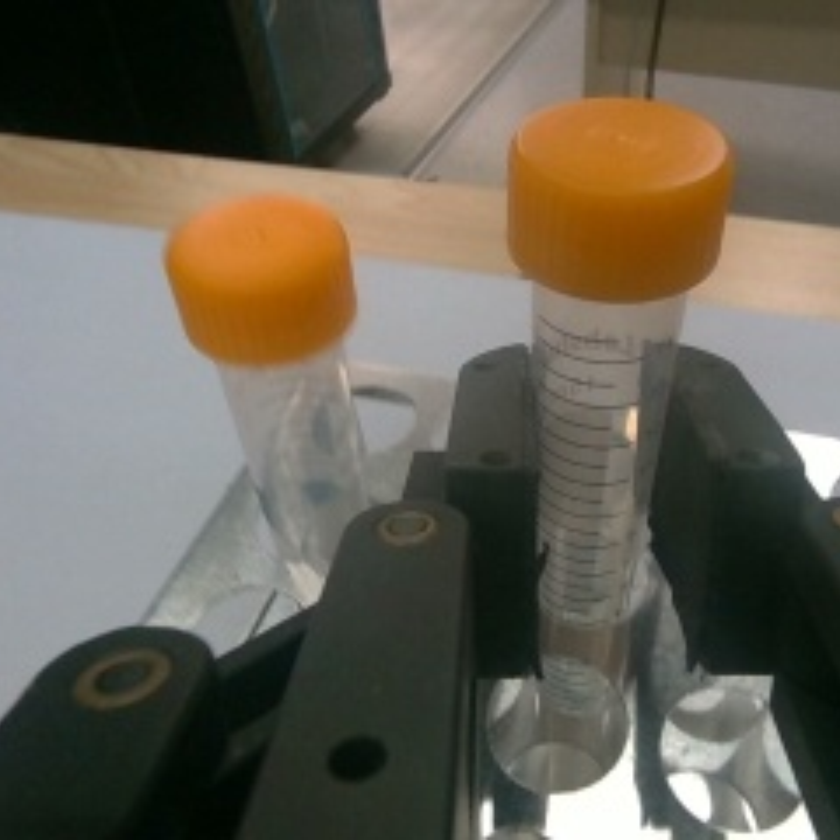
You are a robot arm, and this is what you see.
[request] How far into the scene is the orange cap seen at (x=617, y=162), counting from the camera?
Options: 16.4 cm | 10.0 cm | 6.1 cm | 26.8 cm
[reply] 6.1 cm
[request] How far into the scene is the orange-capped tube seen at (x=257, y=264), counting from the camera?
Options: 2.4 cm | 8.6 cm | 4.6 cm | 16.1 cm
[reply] 8.6 cm
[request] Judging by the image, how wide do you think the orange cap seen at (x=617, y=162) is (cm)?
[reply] 1.8 cm
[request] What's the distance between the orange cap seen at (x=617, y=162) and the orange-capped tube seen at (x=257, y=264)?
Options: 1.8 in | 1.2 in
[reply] 1.8 in
